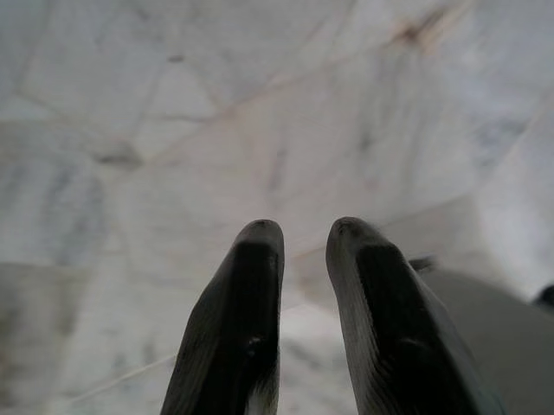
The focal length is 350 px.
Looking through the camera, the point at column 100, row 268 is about 835mm away.
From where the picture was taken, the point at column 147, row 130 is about 828mm away.
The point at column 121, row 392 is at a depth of 814mm.
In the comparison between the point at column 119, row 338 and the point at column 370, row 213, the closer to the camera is the point at column 370, row 213.
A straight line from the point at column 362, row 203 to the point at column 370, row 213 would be 26mm long.
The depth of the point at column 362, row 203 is 681mm.
